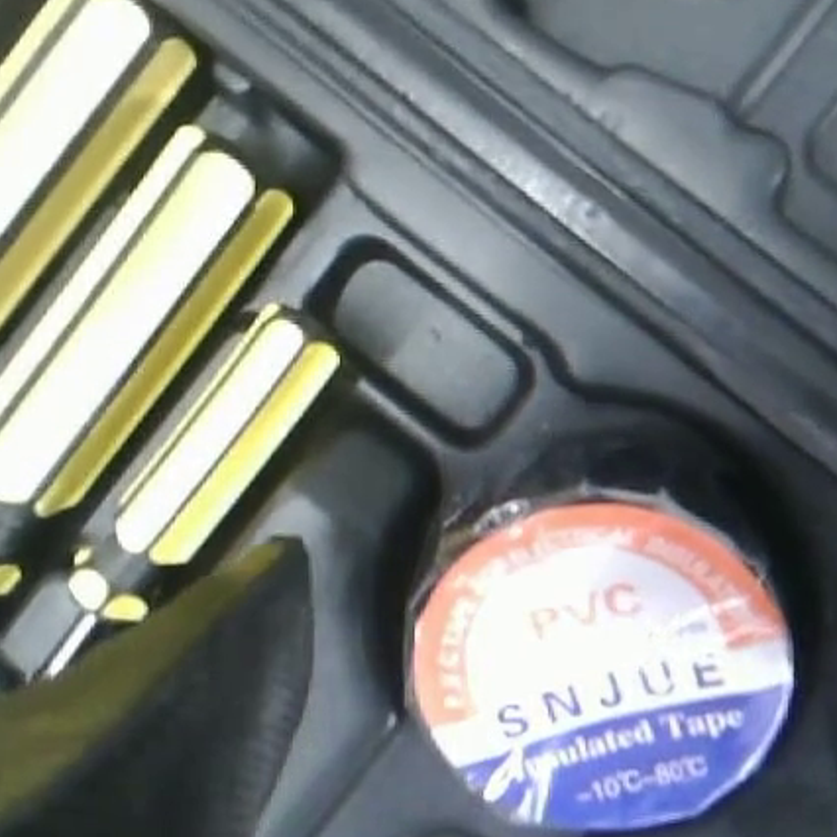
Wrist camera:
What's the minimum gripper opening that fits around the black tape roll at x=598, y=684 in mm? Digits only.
50
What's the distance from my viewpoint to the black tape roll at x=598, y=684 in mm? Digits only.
128
